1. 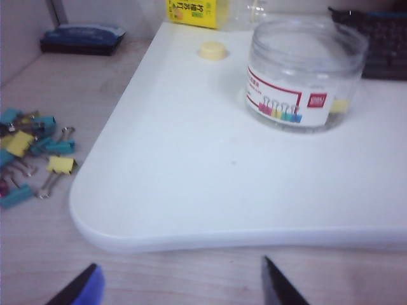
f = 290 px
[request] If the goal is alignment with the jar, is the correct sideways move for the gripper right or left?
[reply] Right
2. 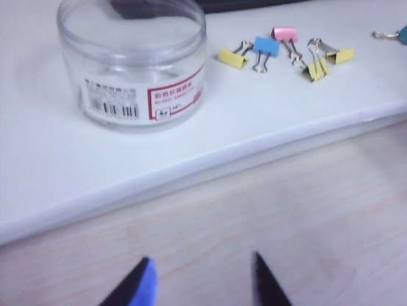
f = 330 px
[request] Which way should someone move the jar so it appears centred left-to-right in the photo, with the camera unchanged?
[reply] Right
